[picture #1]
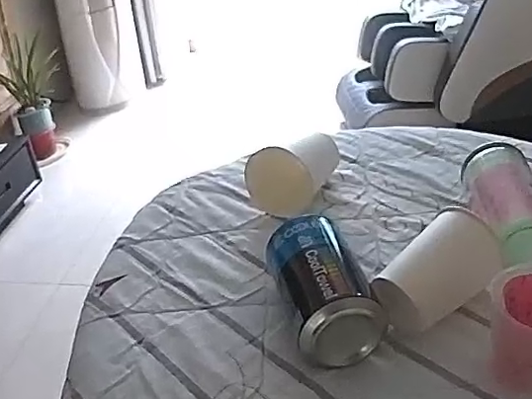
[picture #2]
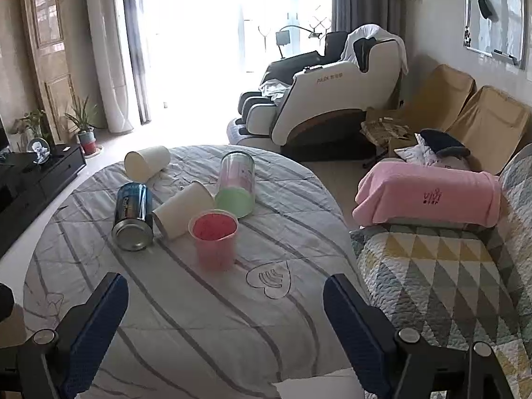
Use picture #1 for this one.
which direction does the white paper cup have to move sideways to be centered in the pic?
Left.
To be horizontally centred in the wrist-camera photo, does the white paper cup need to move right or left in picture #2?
Right.
